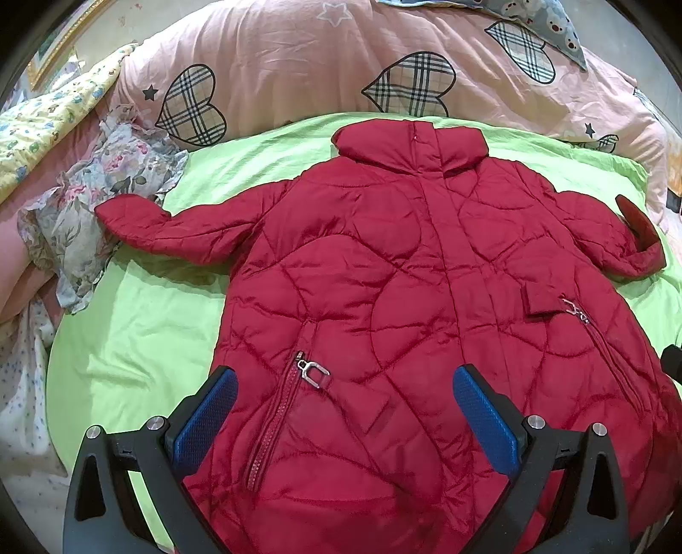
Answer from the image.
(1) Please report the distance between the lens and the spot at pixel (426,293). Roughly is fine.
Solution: The spot at pixel (426,293) has a depth from the camera of 0.30 m.
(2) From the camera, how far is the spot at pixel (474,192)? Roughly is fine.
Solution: The camera is separated from the spot at pixel (474,192) by 0.38 m.
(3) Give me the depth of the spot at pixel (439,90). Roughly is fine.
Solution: From the viewpoint of this photo, the spot at pixel (439,90) is 0.43 m away.
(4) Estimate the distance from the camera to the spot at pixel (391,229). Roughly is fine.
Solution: The spot at pixel (391,229) appears at a camera distance of 0.34 m.
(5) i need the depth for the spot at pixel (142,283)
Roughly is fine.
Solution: From the look of it, the spot at pixel (142,283) is 0.40 m from the camera.
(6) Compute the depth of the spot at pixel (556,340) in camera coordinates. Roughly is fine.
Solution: The distance from the camera to the spot at pixel (556,340) is 0.24 m.
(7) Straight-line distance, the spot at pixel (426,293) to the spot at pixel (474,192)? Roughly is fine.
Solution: Measured in 3D, the distance from the spot at pixel (426,293) to the spot at pixel (474,192) is 0.22 m.
